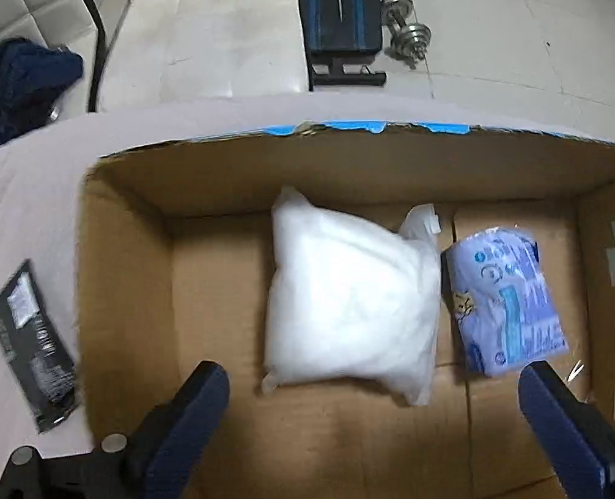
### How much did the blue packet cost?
The photo doesn't show a readable price, so I can't tell what it cost.

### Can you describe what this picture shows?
A view from above into an open cardboard box holding a puffy white bag and a shiny blue packet, with two dark gripper fingers at the bottom edge and a black packet lying outside the box on the left.

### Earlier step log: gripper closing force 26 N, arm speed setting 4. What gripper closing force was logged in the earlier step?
The logged gripper closing force was 26 N.

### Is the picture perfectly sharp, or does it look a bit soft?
It looks a bit soft, with fine details such as small print blurred.

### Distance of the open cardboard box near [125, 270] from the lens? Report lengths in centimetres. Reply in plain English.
I'd estimate 18.5 cm.

